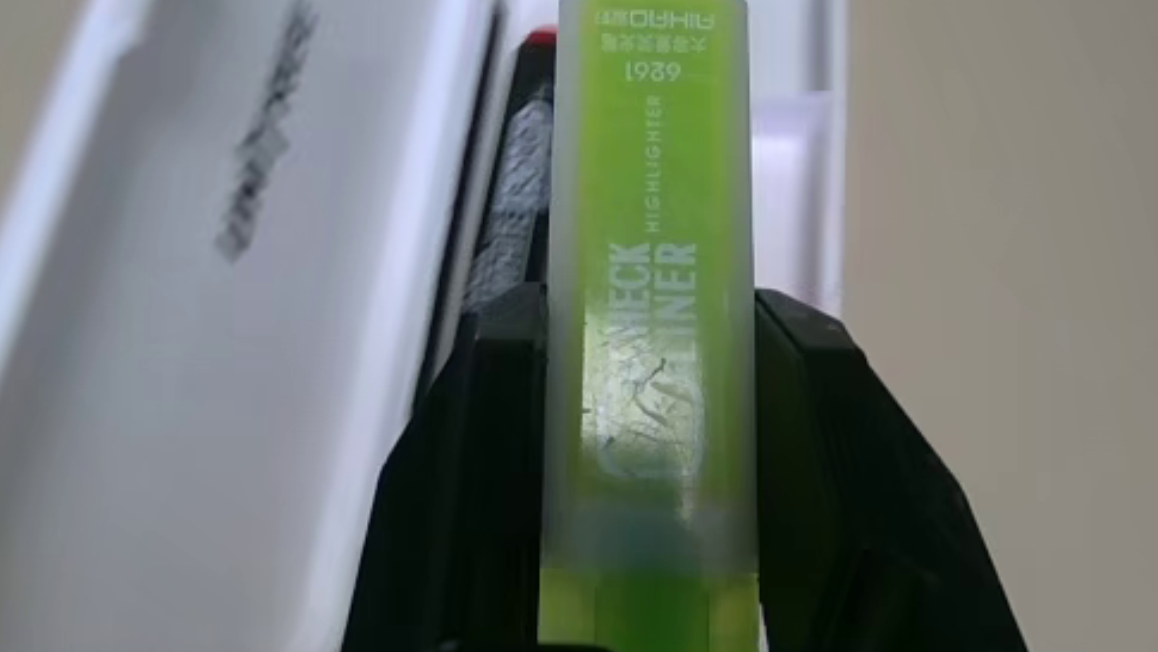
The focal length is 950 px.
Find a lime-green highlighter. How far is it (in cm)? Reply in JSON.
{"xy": [650, 557], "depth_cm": 9.7}
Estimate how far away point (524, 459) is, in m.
0.085
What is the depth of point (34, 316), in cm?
12.9
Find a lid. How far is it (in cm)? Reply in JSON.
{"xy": [165, 414], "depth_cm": 15.0}
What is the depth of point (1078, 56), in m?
0.221
